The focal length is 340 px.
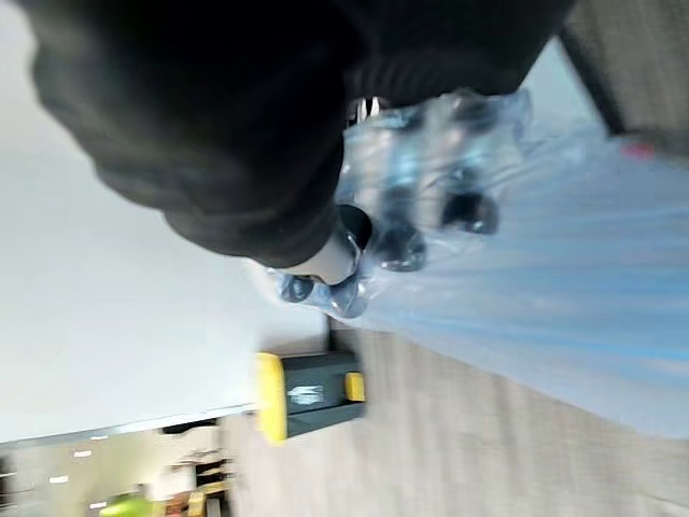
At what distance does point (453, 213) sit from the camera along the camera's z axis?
11.1 cm

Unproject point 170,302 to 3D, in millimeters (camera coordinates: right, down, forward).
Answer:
(-677, 113, 1424)

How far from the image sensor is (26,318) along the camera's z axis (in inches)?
47.26

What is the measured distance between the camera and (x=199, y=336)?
145.4 centimetres

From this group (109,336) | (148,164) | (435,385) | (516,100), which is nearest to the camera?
(148,164)

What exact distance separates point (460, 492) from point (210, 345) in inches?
42.34

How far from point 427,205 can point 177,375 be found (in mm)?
1509

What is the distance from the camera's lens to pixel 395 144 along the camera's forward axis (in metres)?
0.108

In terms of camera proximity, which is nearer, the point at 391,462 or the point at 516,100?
the point at 516,100

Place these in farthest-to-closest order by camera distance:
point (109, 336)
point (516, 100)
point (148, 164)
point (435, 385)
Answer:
1. point (109, 336)
2. point (435, 385)
3. point (516, 100)
4. point (148, 164)

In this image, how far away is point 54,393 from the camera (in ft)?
3.948

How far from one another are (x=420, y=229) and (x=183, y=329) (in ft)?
4.902

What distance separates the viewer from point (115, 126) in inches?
1.53

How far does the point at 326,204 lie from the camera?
0.210 feet

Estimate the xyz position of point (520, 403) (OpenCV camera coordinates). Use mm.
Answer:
(407, 273, 722)

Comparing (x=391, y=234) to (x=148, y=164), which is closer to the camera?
(x=148, y=164)

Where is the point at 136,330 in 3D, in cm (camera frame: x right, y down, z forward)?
(-78.1, 22.0, 135.3)

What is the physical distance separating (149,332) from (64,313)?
29.7 centimetres

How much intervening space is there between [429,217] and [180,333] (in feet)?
4.909

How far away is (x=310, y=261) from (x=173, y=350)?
59.22 inches

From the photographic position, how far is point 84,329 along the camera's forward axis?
4.183 ft

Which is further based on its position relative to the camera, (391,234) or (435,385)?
(435,385)

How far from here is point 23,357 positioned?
1.179 metres
